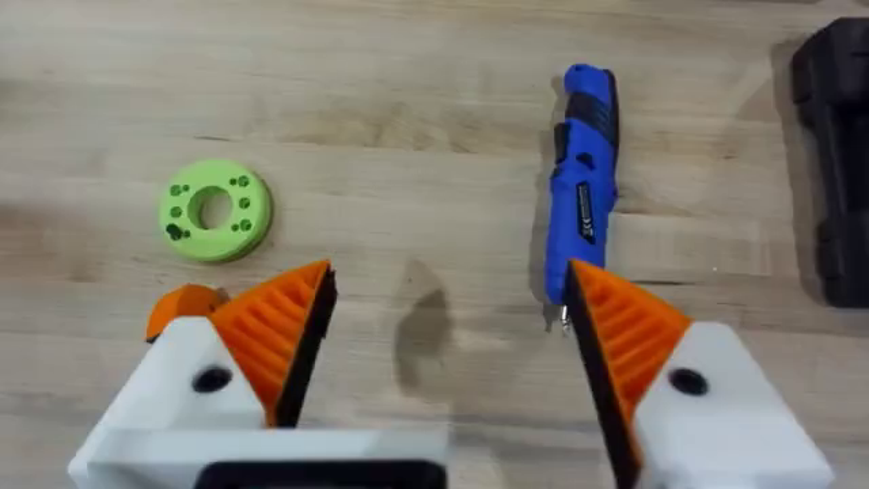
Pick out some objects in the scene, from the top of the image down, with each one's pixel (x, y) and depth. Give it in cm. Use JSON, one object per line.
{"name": "black plastic case", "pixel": [830, 74], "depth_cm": 39.5}
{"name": "blue electric screwdriver", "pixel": [583, 186], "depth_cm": 38.9}
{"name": "green plastic ring", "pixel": [179, 207], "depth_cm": 41.5}

